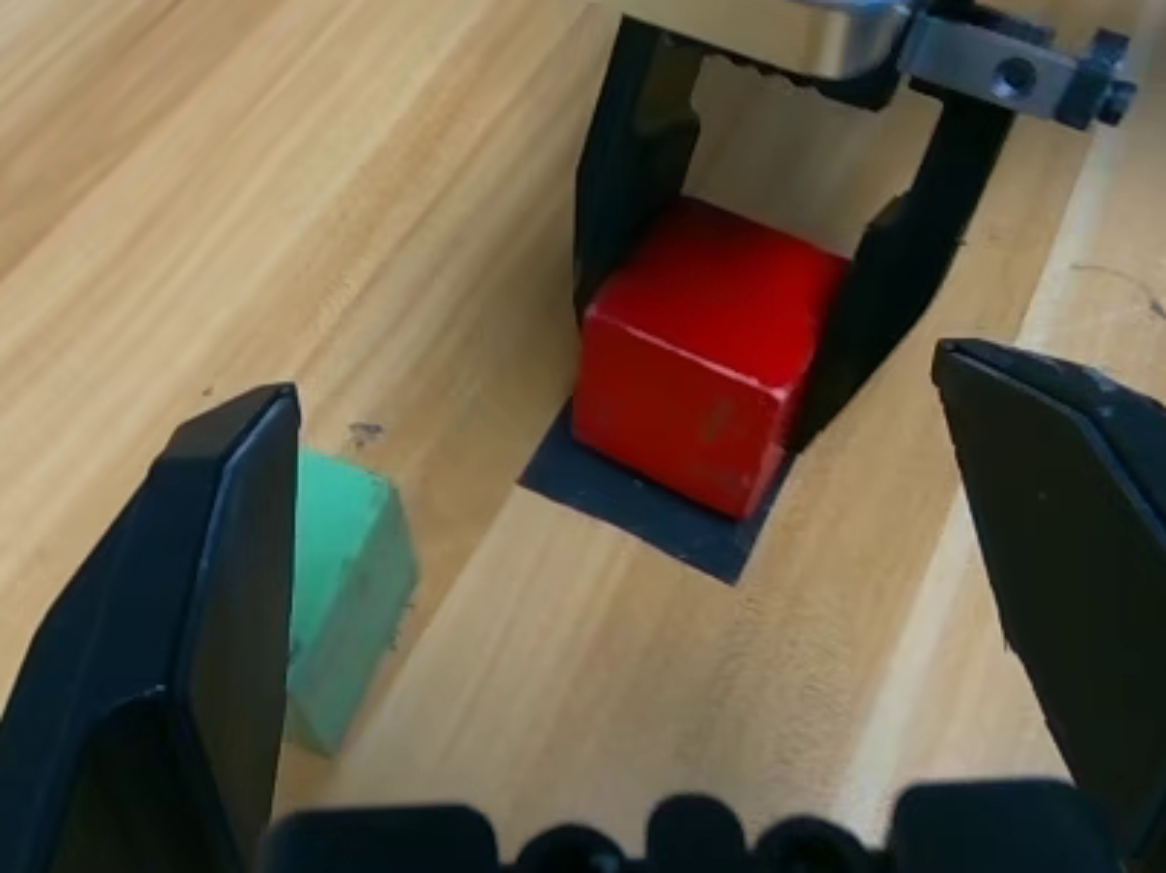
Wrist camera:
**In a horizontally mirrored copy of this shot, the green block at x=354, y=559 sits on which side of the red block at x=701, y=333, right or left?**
Right.

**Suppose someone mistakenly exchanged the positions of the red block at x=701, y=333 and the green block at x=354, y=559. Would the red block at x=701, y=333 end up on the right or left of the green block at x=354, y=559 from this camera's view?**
Left.

